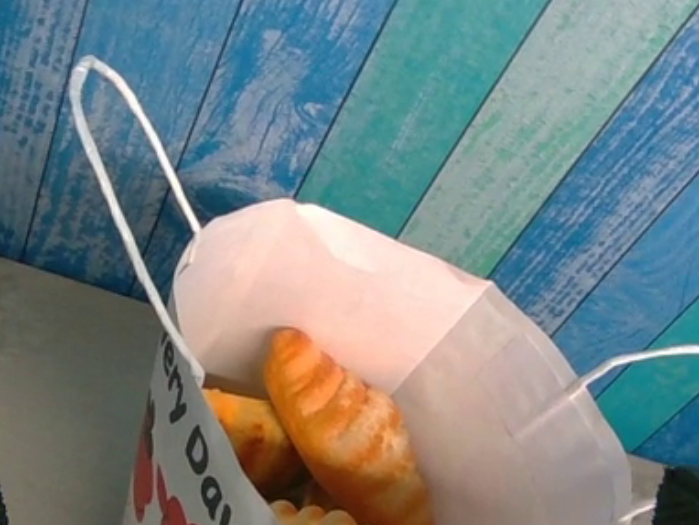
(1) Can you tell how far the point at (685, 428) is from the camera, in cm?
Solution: 77.9 centimetres
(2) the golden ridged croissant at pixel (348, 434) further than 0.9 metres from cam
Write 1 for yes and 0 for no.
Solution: 0
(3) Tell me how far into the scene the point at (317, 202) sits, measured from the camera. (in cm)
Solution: 58.2 centimetres
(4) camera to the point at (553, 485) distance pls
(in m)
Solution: 0.348 metres
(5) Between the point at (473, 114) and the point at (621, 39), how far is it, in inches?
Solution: 4.5 inches
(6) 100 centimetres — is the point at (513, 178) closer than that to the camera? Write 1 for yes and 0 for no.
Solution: 1
